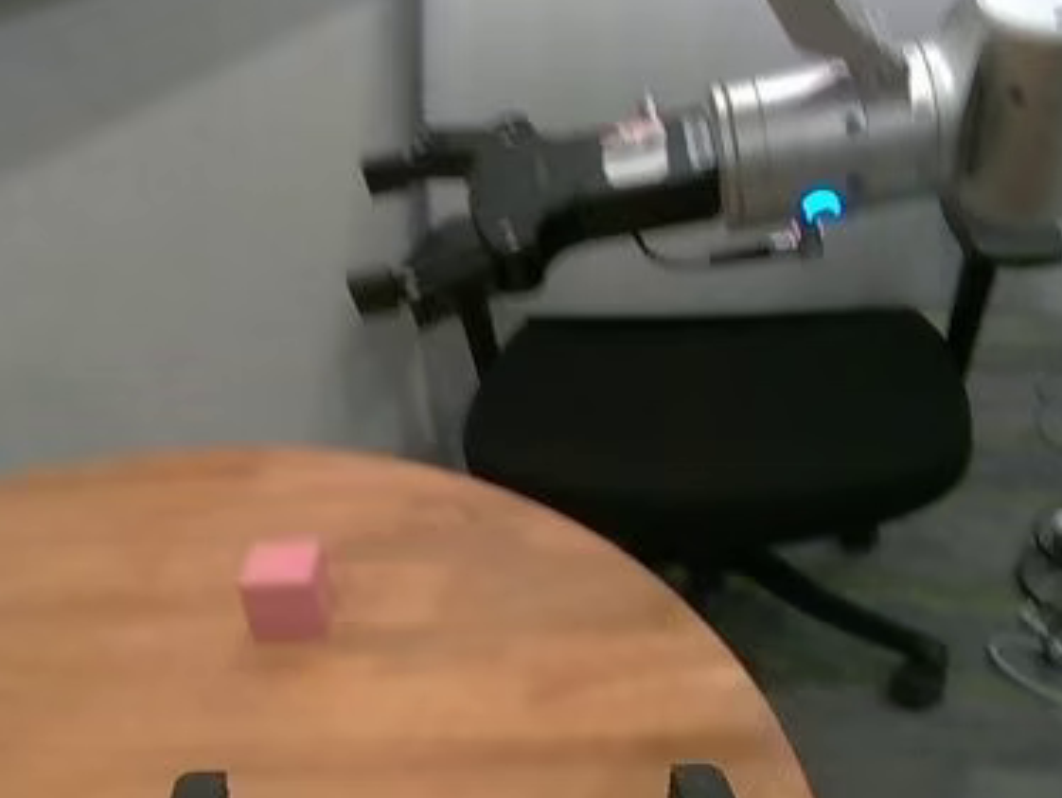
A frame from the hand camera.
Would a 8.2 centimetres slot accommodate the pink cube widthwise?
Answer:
Yes
